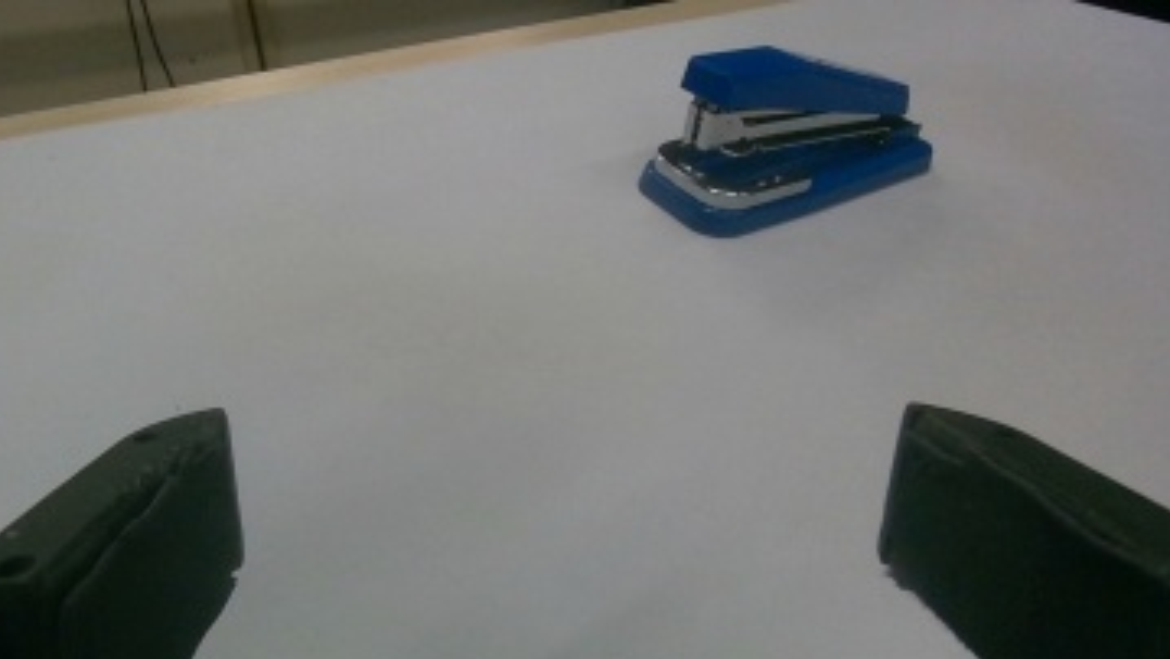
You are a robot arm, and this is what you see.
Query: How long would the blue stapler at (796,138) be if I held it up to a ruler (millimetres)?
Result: 113 millimetres
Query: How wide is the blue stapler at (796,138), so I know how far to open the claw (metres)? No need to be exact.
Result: 0.07 metres
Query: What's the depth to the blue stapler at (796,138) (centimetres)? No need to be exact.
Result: 29 centimetres
